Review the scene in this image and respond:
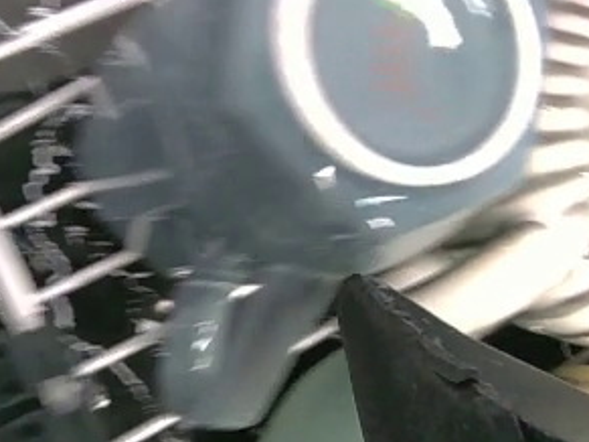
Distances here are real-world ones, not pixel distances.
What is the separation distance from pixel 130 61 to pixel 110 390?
0.137 metres

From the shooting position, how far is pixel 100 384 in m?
0.259

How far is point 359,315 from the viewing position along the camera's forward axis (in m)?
0.146

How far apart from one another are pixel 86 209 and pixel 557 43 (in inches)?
6.16

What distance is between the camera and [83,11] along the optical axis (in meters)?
0.277

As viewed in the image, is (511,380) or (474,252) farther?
(474,252)

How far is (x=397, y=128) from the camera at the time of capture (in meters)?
0.131

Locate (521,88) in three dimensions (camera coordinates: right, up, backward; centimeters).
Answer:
(3.8, 2.3, -14.0)

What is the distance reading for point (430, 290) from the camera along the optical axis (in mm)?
193

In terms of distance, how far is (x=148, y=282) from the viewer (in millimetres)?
269

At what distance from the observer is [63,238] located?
26.2cm

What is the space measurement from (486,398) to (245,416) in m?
0.100

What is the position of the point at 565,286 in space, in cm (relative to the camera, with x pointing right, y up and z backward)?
(6.2, -1.5, -19.3)

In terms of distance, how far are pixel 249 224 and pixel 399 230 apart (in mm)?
27

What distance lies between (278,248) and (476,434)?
0.062 m

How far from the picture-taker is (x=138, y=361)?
264 millimetres

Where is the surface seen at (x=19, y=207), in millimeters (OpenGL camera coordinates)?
(-93, 4, -258)

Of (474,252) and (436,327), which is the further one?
(474,252)

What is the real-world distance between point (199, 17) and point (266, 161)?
0.029 metres

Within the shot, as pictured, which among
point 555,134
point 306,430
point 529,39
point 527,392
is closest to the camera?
point 527,392

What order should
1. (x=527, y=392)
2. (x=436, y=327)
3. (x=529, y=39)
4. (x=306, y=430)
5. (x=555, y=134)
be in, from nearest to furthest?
(x=527, y=392), (x=436, y=327), (x=529, y=39), (x=555, y=134), (x=306, y=430)

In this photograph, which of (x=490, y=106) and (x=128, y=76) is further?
(x=128, y=76)

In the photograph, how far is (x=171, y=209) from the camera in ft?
0.531
